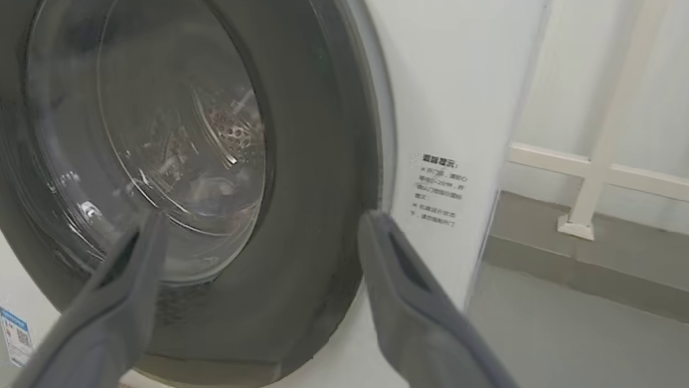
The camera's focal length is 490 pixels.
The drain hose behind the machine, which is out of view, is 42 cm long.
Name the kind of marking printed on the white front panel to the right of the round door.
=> Dark printed Chinese text
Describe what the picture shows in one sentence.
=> Two dark gripper fingers reach toward the round, dark-rimmed door of a white front-loading washing machine, with a white railing and a grey floor to the right.
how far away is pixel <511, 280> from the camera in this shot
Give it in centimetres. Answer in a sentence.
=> Pixel <511, 280> sits about 109.9cm away.
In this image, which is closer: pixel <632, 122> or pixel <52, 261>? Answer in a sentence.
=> It looks like pixel <52, 261> is nearer.
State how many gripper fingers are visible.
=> There are two gripper fingers visible.
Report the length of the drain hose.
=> The drain hose is 42 cm long.
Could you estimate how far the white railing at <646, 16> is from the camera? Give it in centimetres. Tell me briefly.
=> Approximately 91.8cm.
